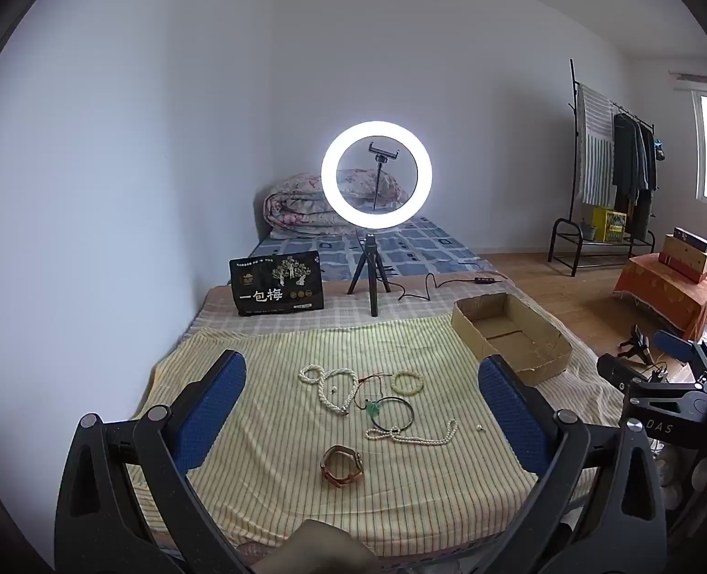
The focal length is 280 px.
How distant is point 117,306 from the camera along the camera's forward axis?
37.5cm

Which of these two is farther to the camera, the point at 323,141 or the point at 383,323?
the point at 323,141

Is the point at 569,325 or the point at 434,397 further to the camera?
the point at 569,325

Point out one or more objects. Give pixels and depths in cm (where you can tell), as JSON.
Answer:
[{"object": "long pearl necklace", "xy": [332, 388]}, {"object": "small earring", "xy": [480, 427], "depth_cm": 36.9}, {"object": "tripod", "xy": [376, 172]}, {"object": "black bag", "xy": [278, 283], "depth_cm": 70.1}, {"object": "yellow striped cloth", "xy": [404, 489], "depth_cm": 29.4}, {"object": "brown leather watch", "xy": [342, 466], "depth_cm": 33.5}]

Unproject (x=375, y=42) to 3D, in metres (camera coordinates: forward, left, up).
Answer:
(1.372, -0.142, 1.647)

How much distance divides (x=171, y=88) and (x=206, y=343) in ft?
2.081

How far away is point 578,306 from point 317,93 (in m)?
2.091

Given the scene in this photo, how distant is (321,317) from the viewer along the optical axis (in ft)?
2.292

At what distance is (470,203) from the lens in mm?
1918

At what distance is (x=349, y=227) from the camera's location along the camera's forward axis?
1.444 m

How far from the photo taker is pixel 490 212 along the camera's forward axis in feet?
6.402

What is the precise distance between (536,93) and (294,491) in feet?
8.742

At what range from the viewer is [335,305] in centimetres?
75.2

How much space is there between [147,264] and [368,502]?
0.585 m

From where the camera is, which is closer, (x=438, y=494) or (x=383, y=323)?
(x=438, y=494)

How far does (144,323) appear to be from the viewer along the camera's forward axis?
1.507 feet

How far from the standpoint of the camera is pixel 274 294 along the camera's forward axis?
0.702m

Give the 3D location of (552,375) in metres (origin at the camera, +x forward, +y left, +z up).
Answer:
(0.425, -0.380, -0.176)
